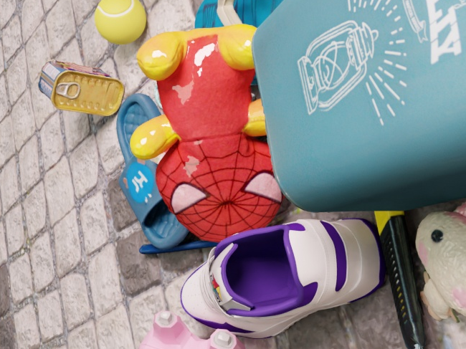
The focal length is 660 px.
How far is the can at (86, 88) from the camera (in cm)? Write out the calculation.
Opposite edges: (38, 82), (123, 95)
Physical span across the line of sight ≈ 11.5 cm
Span in the image = √((123 − 38)² + (95 − 82)²) = 86 px
Distance from the camera = focal length × physical span ÷ span in the image = 660 × 11.5 ÷ 86 = 88.3 cm
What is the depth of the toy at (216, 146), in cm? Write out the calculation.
Opposite edges: (183, 31), (217, 241)
Physical span across the line of sight ≈ 20.0 cm
Span in the image = √((217 − 183)² + (241 − 31)²) = 213 px
Distance from the camera = focal length × physical span ÷ span in the image = 660 × 20.0 ÷ 213 = 62.0 cm
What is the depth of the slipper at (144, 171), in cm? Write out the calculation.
Opposite edges: (129, 96), (164, 250)
Physical span across the line of sight ≈ 18.7 cm
Span in the image = √((164 − 129)² + (250 − 96)²) = 158 px
Distance from the camera = focal length × physical span ÷ span in the image = 660 × 18.7 ÷ 158 = 78.1 cm
